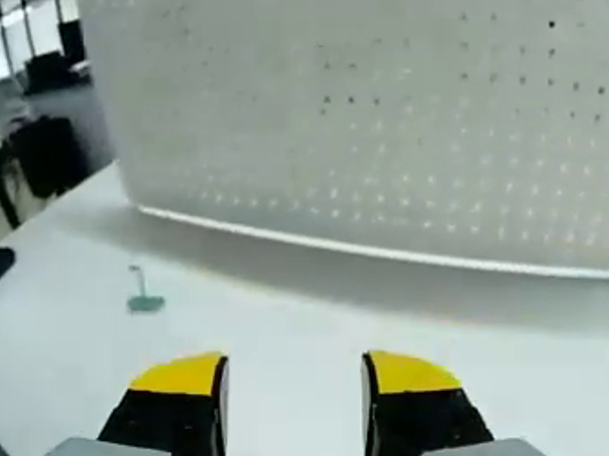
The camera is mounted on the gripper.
Input: How far is pixel [359, 44] from where the picture was taken?
Output: Depth: 306 mm.
Input: How far is pixel [406, 240] from where the picture was taken?
Output: 409 mm, roughly.
Input: How much larger is the depth of pixel [506, 211] than that of pixel [557, 393]?
Output: Around 95 mm, I think.
Input: Tell me the distance between the camera and pixel [464, 17].
Output: It's 258 mm away.
Input: depth of pixel [297, 244]
Output: Looks like 467 mm.
Input: I want to know how far pixel [420, 151] is from the camera.
Output: I'd estimate 343 mm.
Input: Find the real distance, not the image one, between pixel [557, 393] and pixel [297, 244].
Output: Estimated: 332 mm.
